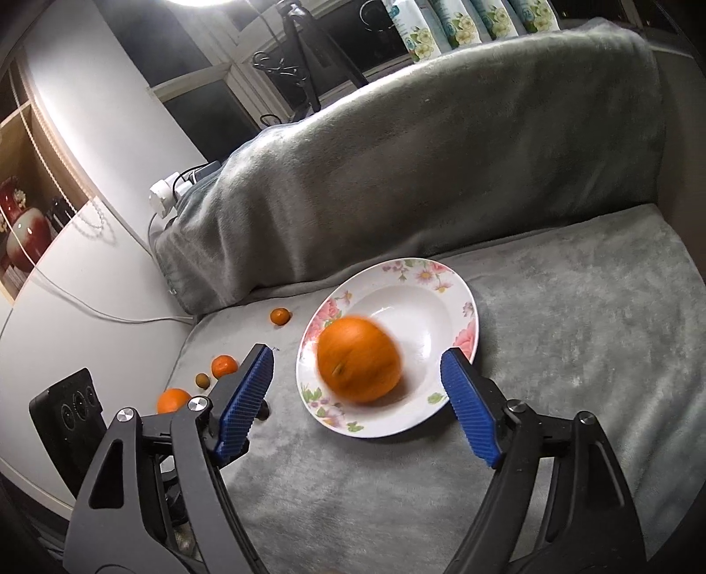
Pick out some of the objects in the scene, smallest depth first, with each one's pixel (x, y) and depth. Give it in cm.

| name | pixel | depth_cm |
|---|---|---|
| orange fruit | [358, 360] | 19.1 |
| gray blanket | [459, 148] | 21.2 |
| white floral plate | [428, 309] | 24.6 |
| orange fruit | [171, 400] | 31.8 |
| orange fruit | [222, 365] | 34.2 |
| orange fruit | [279, 316] | 36.4 |

